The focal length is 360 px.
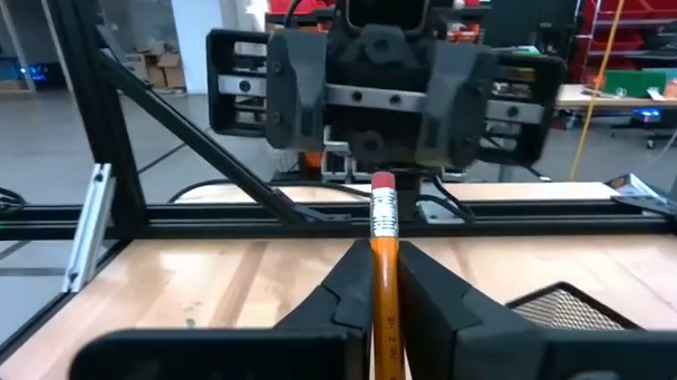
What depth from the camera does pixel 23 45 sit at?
468.3 centimetres

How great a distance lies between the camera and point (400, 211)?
462 millimetres

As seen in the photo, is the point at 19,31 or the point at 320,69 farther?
the point at 19,31

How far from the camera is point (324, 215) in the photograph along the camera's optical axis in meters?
0.482

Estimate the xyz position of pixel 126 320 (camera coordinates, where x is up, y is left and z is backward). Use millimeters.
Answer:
(-125, 202, -344)

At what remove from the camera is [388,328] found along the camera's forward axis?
8.5 cm

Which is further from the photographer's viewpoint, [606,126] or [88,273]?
[606,126]

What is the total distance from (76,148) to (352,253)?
4164 mm

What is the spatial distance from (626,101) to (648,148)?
1.880 m

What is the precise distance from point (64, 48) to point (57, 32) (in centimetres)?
1.5

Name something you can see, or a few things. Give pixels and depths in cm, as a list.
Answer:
- orange pencil [383, 232]: 9.8 cm

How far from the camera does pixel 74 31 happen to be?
38.4 cm

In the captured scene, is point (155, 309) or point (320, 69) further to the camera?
point (155, 309)

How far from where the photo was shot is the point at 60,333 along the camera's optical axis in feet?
1.082

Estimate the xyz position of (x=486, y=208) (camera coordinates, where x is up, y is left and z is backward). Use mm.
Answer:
(-27, -209, -503)

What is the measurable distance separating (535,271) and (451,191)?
0.212 metres

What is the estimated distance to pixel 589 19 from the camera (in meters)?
3.519

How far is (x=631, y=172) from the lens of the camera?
266.2cm
